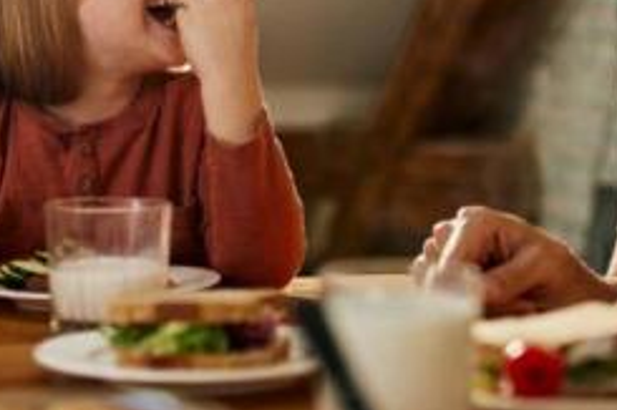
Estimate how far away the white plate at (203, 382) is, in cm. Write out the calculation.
Edges: (32, 360), (315, 365)
True span ≈ 22.0 cm
Span in the image = √((315 - 32)² + (365 - 360)²) = 283 px
Focal length ≈ 1810 px
Distance from the camera = focal length · true span / span in the image = 1810 · 22.0 / 283 = 140.7 cm
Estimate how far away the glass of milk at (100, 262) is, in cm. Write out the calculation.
Edges: (99, 196), (99, 325)
True span ≈ 11.7 cm
Span in the image = 325 - 196 = 129 px
Distance from the camera = focal length · true span / span in the image = 1810 · 11.7 / 129 = 164.2 cm
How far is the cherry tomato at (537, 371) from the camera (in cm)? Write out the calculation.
Edges: (501, 371), (566, 371)
True span ≈ 4.6 cm
Span in the image = 566 - 501 = 65 px
Distance from the camera = focal length · true span / span in the image = 1810 · 4.6 / 65 = 128.1 cm
